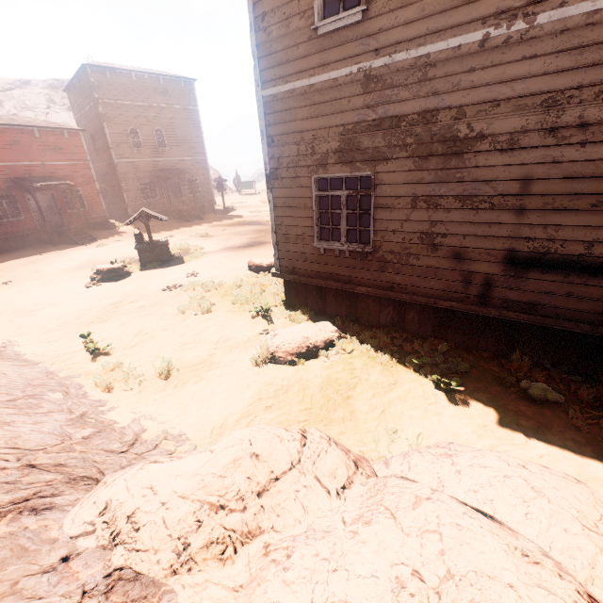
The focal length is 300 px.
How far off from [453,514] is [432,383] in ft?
11.7

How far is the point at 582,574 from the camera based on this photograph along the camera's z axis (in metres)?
2.04

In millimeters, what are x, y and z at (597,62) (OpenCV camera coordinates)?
(3607, -2907, 3670)

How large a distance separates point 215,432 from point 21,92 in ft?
245

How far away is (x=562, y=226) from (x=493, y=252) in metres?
0.92

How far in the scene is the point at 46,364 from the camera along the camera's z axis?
6309 mm

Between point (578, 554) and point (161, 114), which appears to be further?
point (161, 114)

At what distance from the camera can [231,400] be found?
16.8ft

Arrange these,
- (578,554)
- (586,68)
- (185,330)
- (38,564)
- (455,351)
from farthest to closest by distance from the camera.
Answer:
(185,330)
(455,351)
(586,68)
(578,554)
(38,564)

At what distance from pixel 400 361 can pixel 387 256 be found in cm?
210

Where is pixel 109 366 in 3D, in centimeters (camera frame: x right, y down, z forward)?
(-387, 132, 609)

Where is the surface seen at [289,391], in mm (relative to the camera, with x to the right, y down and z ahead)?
(-204, 1562, 5234)

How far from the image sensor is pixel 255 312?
27.1 ft

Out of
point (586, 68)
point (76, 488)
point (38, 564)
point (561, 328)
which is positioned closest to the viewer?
point (38, 564)

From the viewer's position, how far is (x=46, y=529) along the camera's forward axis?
1865 millimetres

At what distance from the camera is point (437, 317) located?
6113mm

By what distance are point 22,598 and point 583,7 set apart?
23.2 feet

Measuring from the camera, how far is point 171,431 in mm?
4438

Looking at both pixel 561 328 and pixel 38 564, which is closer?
pixel 38 564

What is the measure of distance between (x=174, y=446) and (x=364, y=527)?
314cm

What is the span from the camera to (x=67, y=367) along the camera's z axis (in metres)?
6.16

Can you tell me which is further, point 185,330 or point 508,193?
point 185,330

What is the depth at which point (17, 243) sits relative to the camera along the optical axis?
19.2 meters
